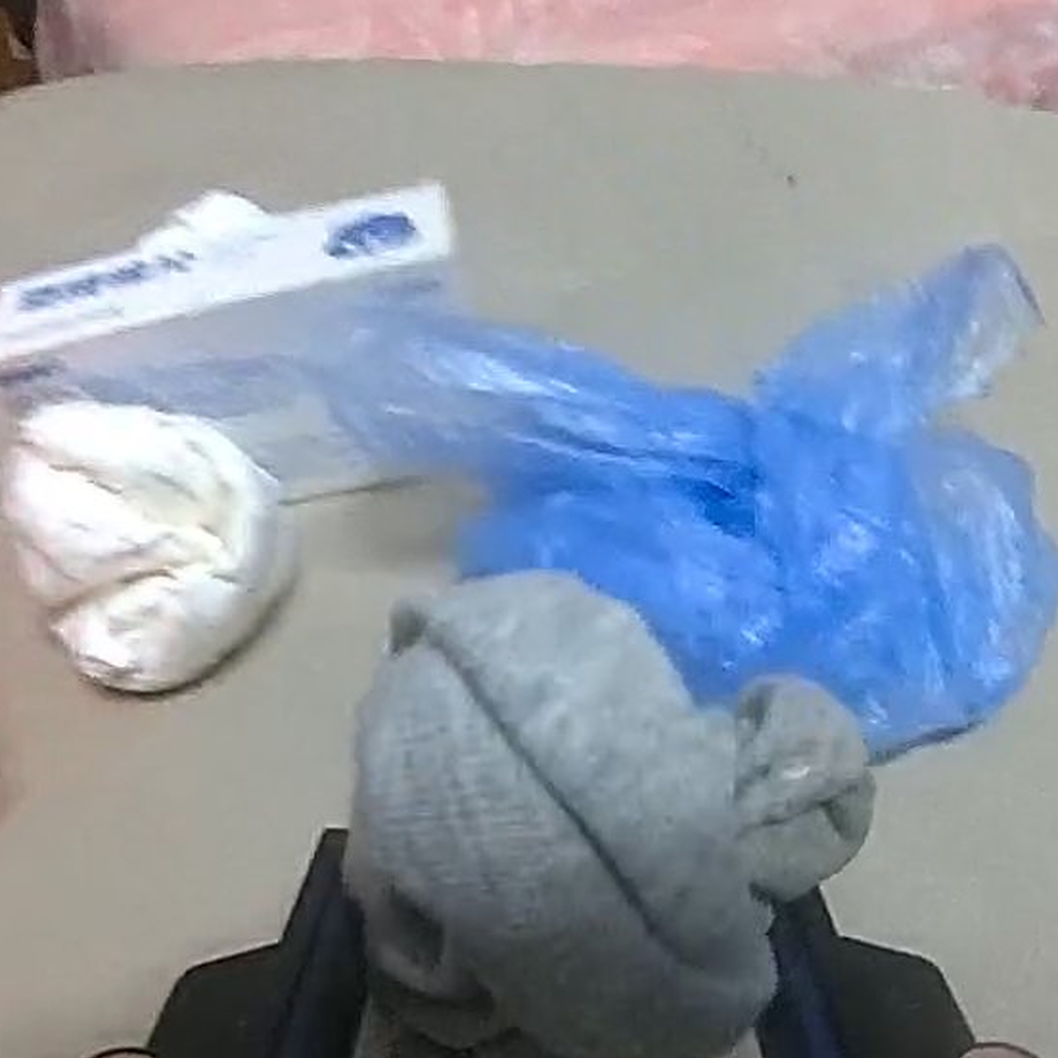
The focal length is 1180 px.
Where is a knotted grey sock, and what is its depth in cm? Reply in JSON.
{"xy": [556, 823], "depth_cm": 8.5}
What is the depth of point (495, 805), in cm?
8.5
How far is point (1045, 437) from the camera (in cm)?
23.6
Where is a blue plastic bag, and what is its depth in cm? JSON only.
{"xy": [748, 497], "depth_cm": 18.6}
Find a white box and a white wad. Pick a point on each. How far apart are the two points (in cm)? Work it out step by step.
White box: at (211, 305), depth ≈ 21.5 cm
White wad: at (154, 554), depth ≈ 20.2 cm
Difference in the image plane ≈ 4.8 cm
Depth difference = 21.5 − 20.2 = 1.3 cm
Distance = √(difference in the image plane² + depth difference²) = √(4.8² + 1.3²) = 5.0 cm
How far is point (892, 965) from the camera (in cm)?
9.1
